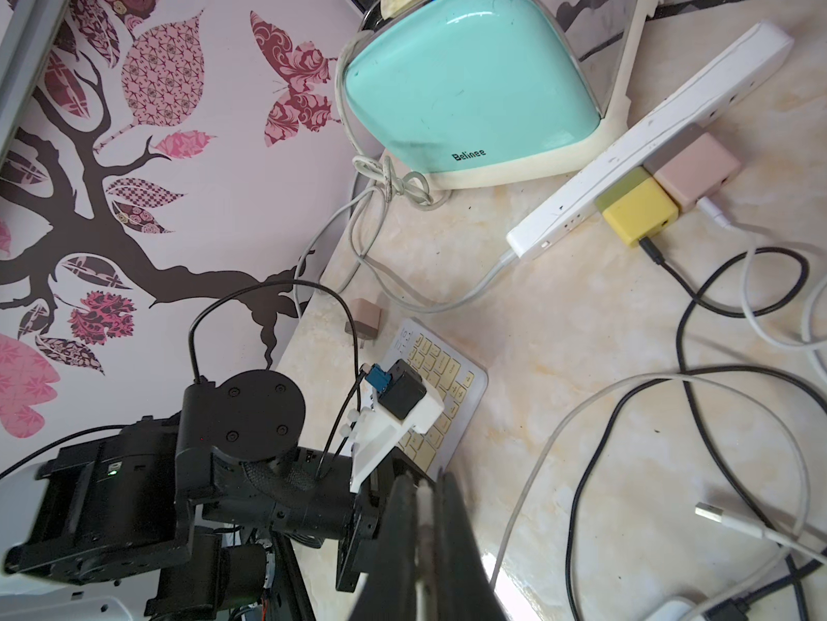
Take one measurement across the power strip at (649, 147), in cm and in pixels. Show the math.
Real span ≈ 3.5 cm
Opposite edges: (632, 126), (662, 162)
Span in the image = sqrt((662 - 632)^2 + (162 - 126)^2) = 47 px
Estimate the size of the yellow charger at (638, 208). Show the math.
Real span ≈ 4.9 cm
Opposite edges: (616, 182), (658, 232)
Span in the image = sqrt((658 - 616)^2 + (232 - 182)^2) = 65 px
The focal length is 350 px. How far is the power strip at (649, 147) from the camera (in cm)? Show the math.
Distance = focal length * real span / span in the image = 350 * 3.5 / 47 = 26.1 cm
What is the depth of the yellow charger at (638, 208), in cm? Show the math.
Distance = focal length * real span / span in the image = 350 * 4.9 / 65 = 26.4 cm
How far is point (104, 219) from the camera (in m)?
0.509
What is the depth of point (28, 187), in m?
0.456
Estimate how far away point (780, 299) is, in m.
0.222
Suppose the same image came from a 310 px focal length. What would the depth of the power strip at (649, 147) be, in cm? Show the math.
Distance = focal length * real span / span in the image = 310 * 3.5 / 47 = 23.1 cm
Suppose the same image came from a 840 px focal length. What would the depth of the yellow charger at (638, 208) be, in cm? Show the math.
Distance = focal length * real span / span in the image = 840 * 4.9 / 65 = 63.3 cm
